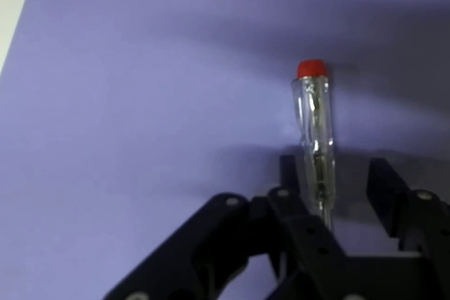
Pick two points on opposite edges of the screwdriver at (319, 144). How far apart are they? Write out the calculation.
Actual size: about 1.7 cm
Opposite edges: (301, 146), (333, 143)
Size in the image = sqrt((333 - 301)^2 + (146 - 143)^2) = 32 px
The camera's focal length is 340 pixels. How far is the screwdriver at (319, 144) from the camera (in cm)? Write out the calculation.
Distance = focal length * actual size / size in the image = 340 * 1.7 / 32 = 18.1 cm
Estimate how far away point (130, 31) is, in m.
0.184
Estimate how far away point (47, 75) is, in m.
0.183
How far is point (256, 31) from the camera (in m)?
0.185
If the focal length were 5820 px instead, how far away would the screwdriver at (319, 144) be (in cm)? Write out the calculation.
Distance = focal length * actual size / size in the image = 5820 * 1.7 / 32 = 309.2 cm
